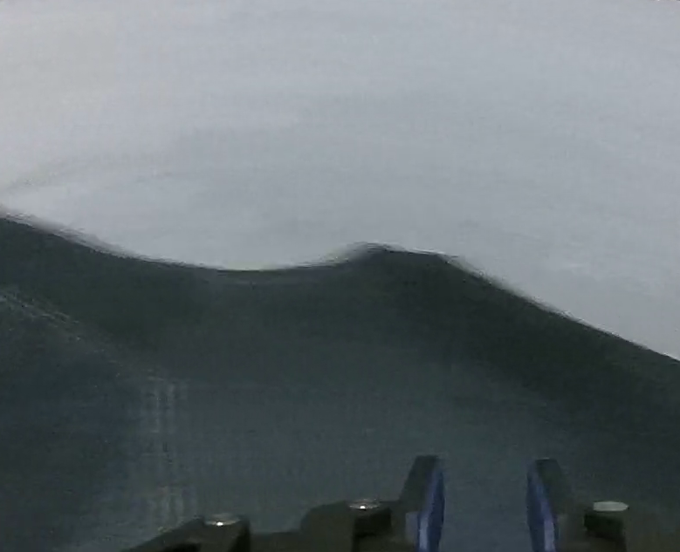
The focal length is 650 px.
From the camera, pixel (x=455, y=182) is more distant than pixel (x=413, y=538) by 26.8 centimeters.
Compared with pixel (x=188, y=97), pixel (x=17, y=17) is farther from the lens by 29.4 centimeters.
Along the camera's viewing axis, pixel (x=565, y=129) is 42.8 centimeters out.
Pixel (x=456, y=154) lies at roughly 39.1 centimeters from the camera.
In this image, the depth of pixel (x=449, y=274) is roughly 24.2 centimeters.
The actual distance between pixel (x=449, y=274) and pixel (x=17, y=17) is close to 80.9 centimeters.
